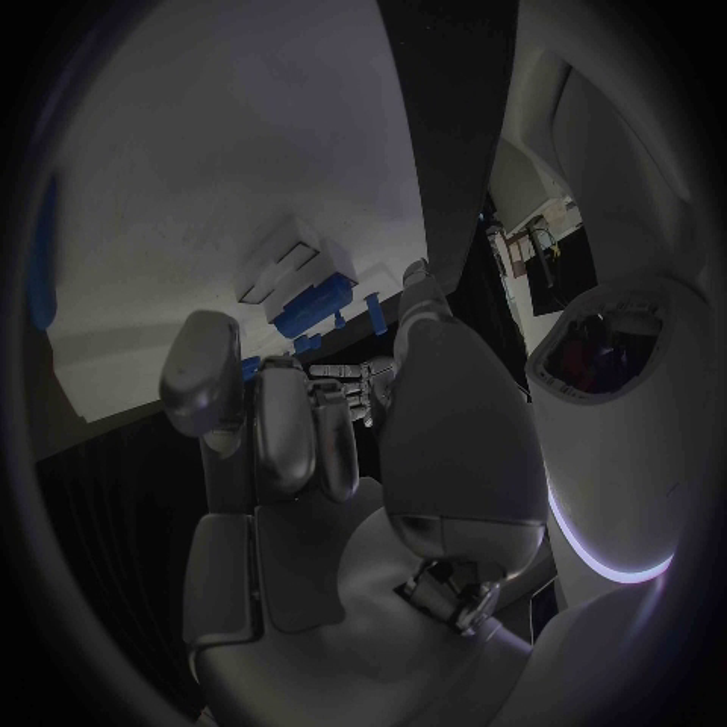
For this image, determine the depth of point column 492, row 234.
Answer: 127 centimetres.
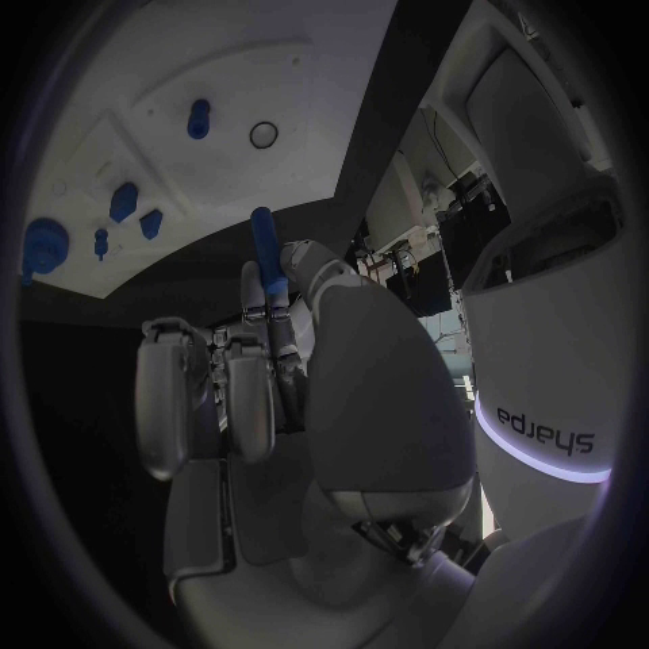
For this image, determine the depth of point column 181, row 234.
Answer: 16 centimetres.
